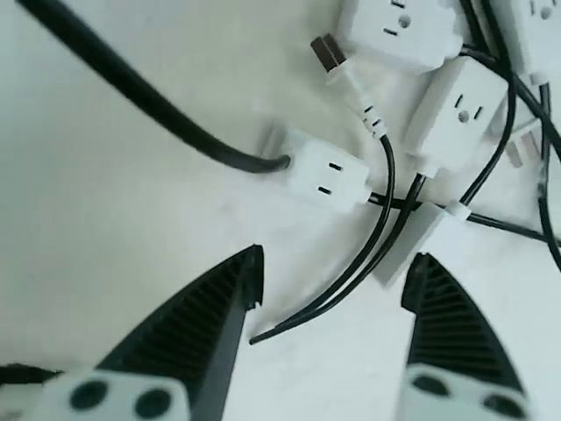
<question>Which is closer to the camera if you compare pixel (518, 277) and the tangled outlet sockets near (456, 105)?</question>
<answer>tangled outlet sockets near (456, 105)</answer>
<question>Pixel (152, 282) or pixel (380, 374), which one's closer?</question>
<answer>pixel (152, 282)</answer>
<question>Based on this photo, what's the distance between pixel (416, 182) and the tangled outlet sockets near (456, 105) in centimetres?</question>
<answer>4.0</answer>
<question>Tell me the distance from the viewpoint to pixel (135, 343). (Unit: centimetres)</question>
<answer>8.6</answer>
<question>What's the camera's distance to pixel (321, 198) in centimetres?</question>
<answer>19.1</answer>
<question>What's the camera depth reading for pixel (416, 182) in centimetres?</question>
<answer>19.9</answer>
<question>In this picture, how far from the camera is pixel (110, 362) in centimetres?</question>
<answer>8.0</answer>
